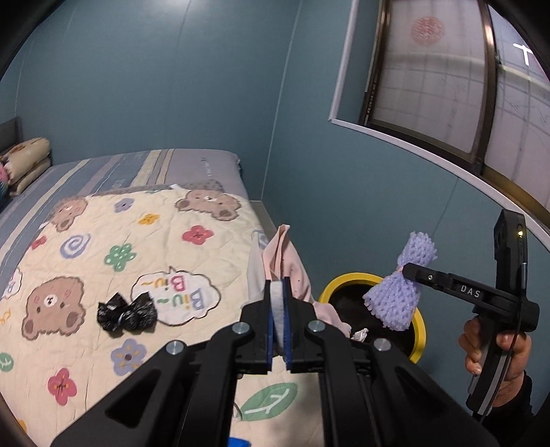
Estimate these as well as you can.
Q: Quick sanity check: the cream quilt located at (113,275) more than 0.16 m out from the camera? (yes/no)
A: Yes.
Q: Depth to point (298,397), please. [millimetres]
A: 254 mm.
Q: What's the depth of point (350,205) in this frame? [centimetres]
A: 80 cm.
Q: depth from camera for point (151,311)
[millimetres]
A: 337 mm.
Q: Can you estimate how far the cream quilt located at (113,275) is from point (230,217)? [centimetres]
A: 38 cm.
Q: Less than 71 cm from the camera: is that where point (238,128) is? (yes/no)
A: No.
